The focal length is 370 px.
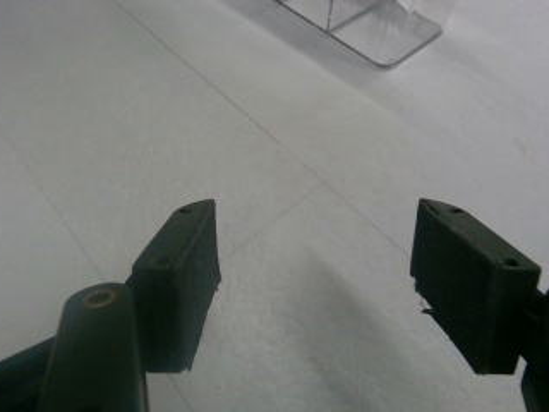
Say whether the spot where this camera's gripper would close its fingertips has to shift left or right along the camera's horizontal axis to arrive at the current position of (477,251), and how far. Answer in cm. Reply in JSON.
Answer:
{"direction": "right", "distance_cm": 2.8}

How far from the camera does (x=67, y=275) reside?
0.140 meters

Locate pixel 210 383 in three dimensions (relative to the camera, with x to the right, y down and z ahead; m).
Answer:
(-0.021, 0.058, 0.121)

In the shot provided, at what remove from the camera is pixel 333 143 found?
0.173 metres

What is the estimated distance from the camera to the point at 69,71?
19.7cm

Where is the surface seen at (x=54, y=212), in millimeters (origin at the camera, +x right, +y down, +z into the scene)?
(-90, 2, 154)

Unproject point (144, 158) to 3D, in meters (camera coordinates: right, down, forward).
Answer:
(-0.058, -0.021, 0.168)

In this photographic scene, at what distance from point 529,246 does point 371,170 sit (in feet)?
0.229

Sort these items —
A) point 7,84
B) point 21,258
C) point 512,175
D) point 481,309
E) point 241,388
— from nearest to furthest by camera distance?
point 481,309 < point 241,388 < point 21,258 < point 512,175 < point 7,84

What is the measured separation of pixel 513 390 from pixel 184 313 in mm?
114

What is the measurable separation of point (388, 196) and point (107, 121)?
13.5 cm

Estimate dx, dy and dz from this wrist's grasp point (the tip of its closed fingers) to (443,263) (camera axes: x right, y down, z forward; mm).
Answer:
(27, 7, -29)

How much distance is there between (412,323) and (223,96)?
135 mm

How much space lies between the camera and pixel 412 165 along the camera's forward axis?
16.7cm

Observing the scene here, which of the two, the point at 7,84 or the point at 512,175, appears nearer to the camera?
the point at 512,175

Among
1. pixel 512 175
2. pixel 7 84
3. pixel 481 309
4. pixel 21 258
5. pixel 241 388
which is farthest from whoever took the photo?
pixel 7 84

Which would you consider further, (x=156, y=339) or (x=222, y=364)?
(x=222, y=364)

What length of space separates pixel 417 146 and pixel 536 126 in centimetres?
6.4

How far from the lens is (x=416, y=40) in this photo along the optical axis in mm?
209

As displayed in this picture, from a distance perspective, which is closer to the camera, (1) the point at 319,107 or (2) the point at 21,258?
(2) the point at 21,258

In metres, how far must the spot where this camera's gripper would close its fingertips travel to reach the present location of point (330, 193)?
0.050

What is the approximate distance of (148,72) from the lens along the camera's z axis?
0.197m

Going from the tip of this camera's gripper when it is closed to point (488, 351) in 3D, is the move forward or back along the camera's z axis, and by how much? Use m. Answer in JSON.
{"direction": "back", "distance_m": 0.043}

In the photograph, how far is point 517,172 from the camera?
0.544 ft

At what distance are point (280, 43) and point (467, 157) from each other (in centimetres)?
11.8

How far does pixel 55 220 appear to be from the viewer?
0.152 metres

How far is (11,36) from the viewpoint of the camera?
21.1 centimetres
